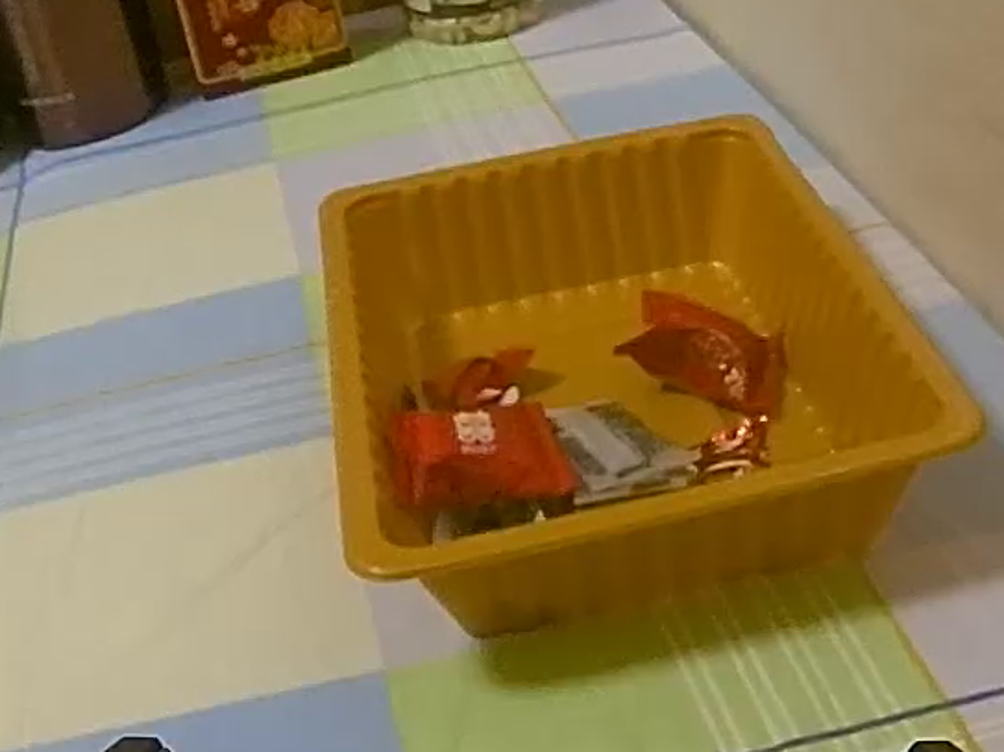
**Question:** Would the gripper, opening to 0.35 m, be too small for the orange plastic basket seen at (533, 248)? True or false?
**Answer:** false

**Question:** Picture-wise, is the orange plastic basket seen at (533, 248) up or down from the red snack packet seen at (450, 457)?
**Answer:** up

